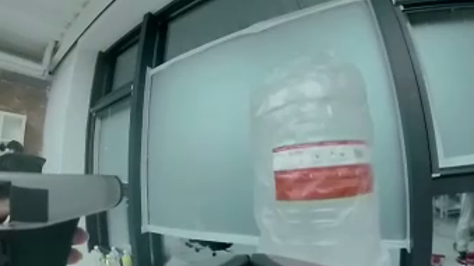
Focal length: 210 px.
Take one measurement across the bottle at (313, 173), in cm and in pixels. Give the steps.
True span: about 21.9 cm
Opposite edges: (254, 181), (371, 166)
Span in the image = sqrt((371 - 254)^2 + (181 - 166)^2) = 118 px
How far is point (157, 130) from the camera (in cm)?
145.4
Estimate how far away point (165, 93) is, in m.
1.456
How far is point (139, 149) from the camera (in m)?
1.468
